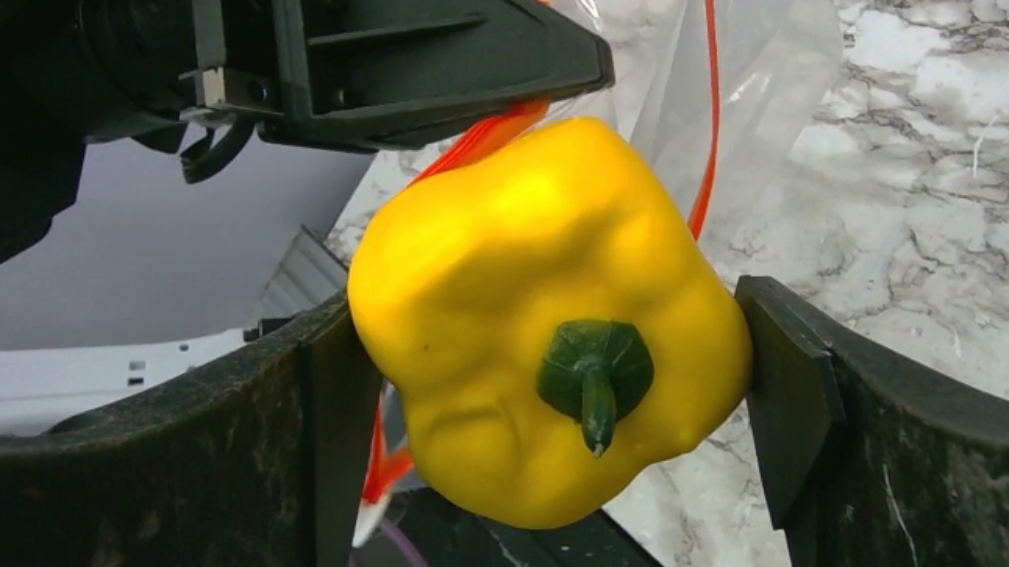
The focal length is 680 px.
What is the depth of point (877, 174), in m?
0.416
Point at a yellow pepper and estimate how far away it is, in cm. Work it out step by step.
Pixel: (550, 322)
Edges: (443, 173), (633, 476)
Span in the image = √((633 − 443)² + (476 − 173)²) = 358 px
Physical span ≈ 6.5 cm
Depth = focal length × physical span ÷ span in the image = 680 × 6.5 ÷ 358 = 12.3 cm
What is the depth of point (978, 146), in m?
0.389
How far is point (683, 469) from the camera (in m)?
0.416
